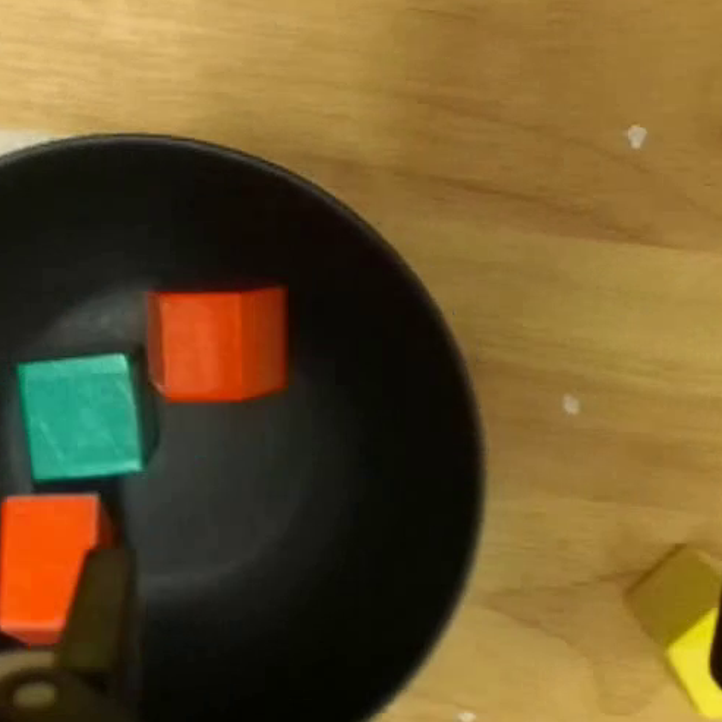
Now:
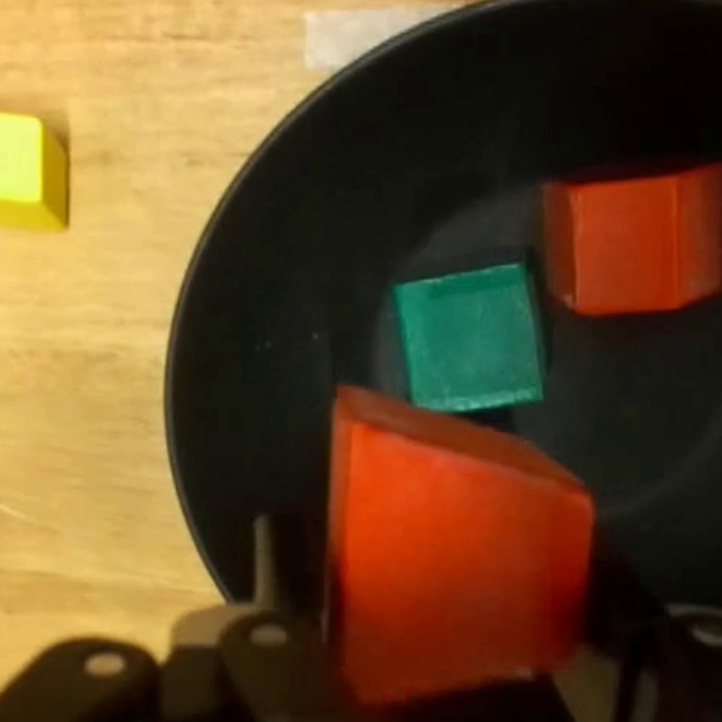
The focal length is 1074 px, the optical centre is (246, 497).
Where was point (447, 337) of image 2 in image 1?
[63, 413]
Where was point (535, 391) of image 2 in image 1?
[136, 463]
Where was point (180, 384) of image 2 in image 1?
out of view
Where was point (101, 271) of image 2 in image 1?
out of view
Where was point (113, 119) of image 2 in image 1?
out of view
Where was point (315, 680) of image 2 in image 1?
on the gripper
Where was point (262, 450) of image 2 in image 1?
out of view
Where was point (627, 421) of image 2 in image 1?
[221, 496]
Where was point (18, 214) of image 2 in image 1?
out of view
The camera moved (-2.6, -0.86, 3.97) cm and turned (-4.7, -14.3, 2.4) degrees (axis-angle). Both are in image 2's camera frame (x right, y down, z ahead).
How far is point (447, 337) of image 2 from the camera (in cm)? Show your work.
Same point in image 1: (63, 413)
Lens distortion: small
Corrected for the turn = (63, 413) rotated by (4.7, 14.3, -2.4) degrees = (327, 327)
Disparity in x = 327 - 447 = -120 px
Pixels from centre = 327 - 246 = 81 px
Depth = (focal length * move right - pixels from centre * move ahead) / disparity = (1074 * (-2.6) - 81 * 3.97) / (-120) = (-2792.4 - 321.57) / (-120) = -3113.97 / (-120) = 25.9 cm
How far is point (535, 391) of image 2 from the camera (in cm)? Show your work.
Same point in image 1: (136, 463)
Lens distortion: small
Corrected for the turn = (136, 463) rotated by (4.7, 14.3, -2.4) degrees = (403, 373)
Disparity in x = 403 - 535 = -132 px
Pixels from centre = 403 - 246 = 157 px
Depth = (focal length * move right - pixels from centre * move ahead) / disparity = (1074 * (-2.6) - 157 * 3.97) / (-132) = (-2792.4 - 623.29) / (-132) = -3415.69 / (-132) = 25.9 cm
